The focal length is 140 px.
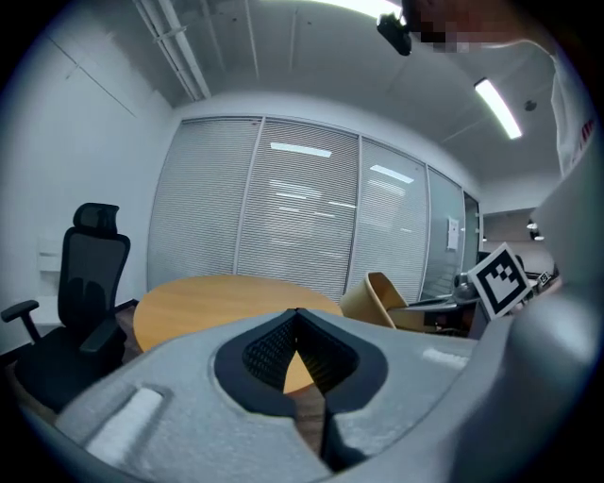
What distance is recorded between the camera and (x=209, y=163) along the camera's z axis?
1206 mm

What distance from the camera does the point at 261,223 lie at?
1270 millimetres

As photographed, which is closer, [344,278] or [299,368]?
[299,368]

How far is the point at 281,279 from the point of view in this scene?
50.93 inches

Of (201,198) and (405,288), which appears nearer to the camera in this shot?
(201,198)

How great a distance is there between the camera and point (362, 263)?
1392 millimetres

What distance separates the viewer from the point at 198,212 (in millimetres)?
1198

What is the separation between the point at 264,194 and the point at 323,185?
0.57 meters

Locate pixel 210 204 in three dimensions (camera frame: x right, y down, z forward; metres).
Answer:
(-0.873, -0.346, 1.212)

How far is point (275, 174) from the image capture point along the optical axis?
1.28 metres

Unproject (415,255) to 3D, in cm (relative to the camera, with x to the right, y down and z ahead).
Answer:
(140.0, 18.6, 147.8)

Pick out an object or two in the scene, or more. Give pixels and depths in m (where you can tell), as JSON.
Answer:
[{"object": "container", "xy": [378, 299]}, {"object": "table", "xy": [221, 299], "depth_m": 0.639}]

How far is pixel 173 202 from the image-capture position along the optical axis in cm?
116.2

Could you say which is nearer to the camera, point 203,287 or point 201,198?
point 203,287

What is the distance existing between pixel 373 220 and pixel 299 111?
149.2cm

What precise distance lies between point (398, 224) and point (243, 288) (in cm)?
166.8

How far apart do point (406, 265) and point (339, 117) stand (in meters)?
1.95

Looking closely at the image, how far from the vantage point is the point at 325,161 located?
4.392 feet
